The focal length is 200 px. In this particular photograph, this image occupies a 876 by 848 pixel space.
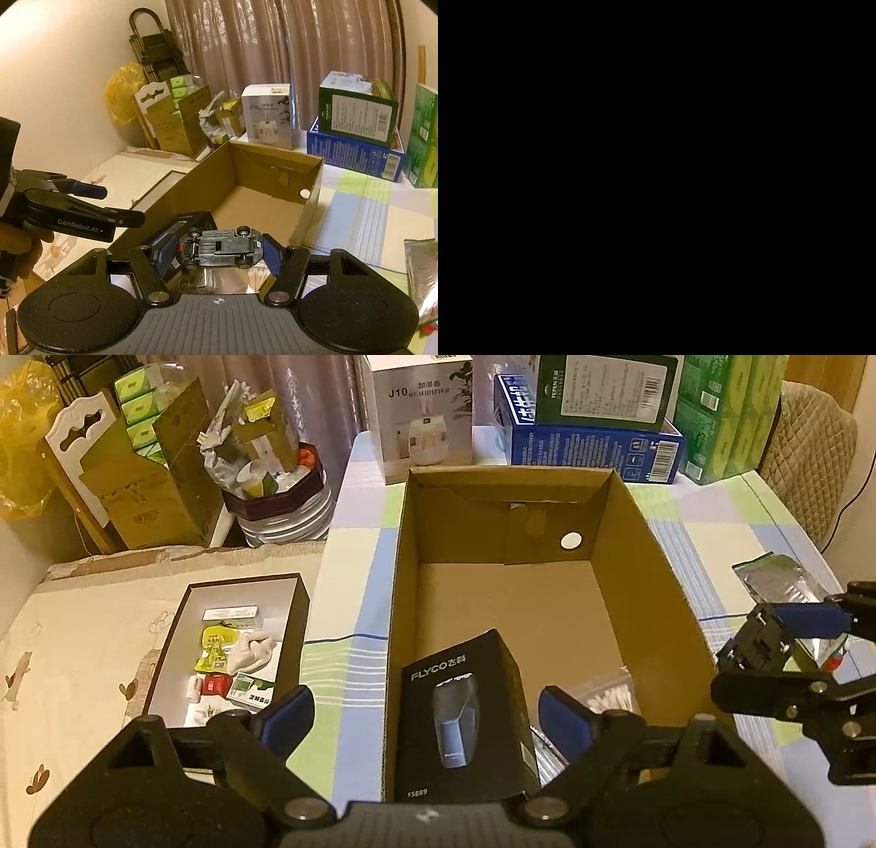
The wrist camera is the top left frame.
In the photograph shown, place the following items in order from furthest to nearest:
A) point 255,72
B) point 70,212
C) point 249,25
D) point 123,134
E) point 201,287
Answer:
1. point 123,134
2. point 255,72
3. point 249,25
4. point 201,287
5. point 70,212

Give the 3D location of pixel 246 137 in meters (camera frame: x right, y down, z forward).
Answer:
(0.097, -0.182, 0.699)

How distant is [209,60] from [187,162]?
103.2cm

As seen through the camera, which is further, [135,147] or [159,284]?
[135,147]

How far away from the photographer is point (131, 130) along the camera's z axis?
1587mm

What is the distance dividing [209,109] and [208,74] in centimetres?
74.6

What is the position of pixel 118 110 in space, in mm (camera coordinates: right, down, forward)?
(-744, -584, 1316)

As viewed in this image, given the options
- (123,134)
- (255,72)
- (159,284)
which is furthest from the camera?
(123,134)

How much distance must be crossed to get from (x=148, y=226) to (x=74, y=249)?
2.733 ft

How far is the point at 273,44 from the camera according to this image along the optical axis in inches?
45.64

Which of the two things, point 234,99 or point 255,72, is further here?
point 255,72

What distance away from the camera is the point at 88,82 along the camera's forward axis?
1155 millimetres

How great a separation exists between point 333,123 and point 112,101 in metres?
1.457

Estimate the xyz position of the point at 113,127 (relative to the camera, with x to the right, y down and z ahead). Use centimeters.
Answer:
(-85.2, -50.3, 146.1)

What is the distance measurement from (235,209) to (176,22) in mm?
1943

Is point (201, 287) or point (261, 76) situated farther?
point (261, 76)

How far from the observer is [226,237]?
0.445 ft

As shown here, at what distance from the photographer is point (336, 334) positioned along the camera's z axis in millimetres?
36

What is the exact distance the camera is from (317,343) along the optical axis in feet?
0.117

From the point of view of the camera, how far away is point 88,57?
1.071 metres

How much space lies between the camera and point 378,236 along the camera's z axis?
31.3 centimetres

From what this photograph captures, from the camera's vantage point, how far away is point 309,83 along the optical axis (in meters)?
1.244

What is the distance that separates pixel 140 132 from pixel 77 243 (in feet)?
3.682
